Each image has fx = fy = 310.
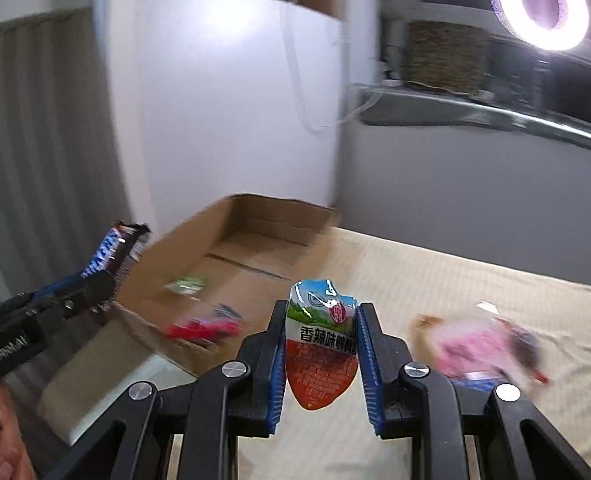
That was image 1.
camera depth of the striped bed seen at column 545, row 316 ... 274mm
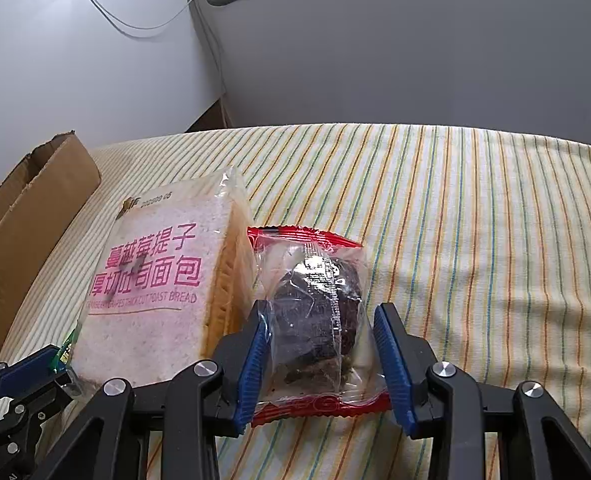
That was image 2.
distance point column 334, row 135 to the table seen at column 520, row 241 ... 143mm
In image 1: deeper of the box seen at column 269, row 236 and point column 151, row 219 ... The box seen at column 269, row 236
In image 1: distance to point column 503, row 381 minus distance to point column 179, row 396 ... 112mm
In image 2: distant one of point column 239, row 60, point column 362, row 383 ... Point column 239, row 60
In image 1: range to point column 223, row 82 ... 403mm
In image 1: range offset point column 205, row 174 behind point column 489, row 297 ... 110mm
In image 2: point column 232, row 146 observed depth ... 237mm
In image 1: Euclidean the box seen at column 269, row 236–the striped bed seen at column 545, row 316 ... 396mm
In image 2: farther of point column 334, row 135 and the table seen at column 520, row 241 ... Point column 334, row 135
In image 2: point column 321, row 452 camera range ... 92mm
